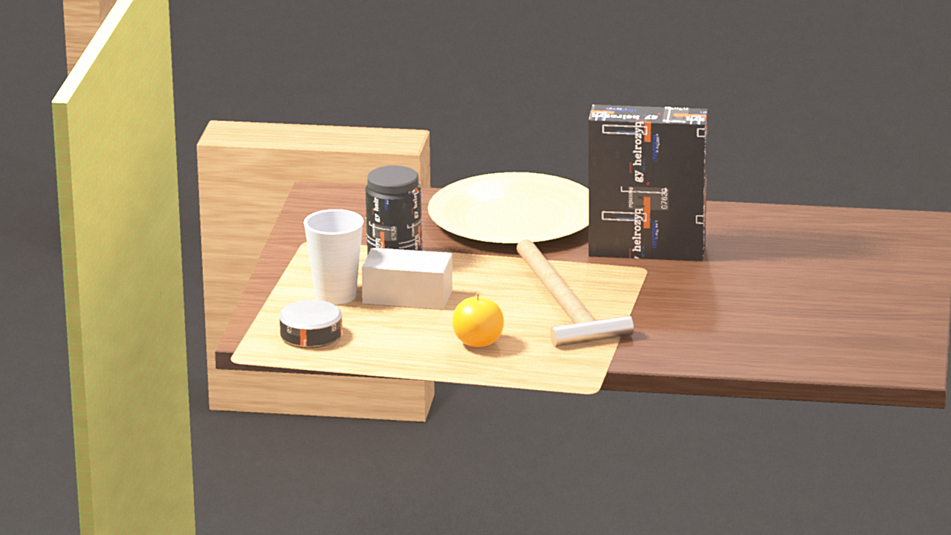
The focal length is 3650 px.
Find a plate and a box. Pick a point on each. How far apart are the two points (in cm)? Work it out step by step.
Plate: at (511, 207), depth ≈ 532.0 cm
Box: at (647, 182), depth ≈ 511.1 cm
Offset across the image ≈ 19.1 cm
Depth offset = 532.0 − 511.1 = 20.9 cm
Distance = √(offset across the image² + depth offset²) = √(19.1² + 20.9²) = 28.3 cm
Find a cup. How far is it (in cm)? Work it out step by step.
Pixel: (334, 253)
Opposite edges: (333, 209), (333, 304)
Span in the image = 304 − 209 = 95 px
True span ≈ 13.2 cm
Depth = focal length × true span ÷ span in the image = 3650 × 13.2 ÷ 95 = 507.2 cm
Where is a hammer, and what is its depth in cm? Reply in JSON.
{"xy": [571, 305], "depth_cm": 497.1}
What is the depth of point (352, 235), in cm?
499.3
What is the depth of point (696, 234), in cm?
513.6
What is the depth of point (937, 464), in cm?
655.9
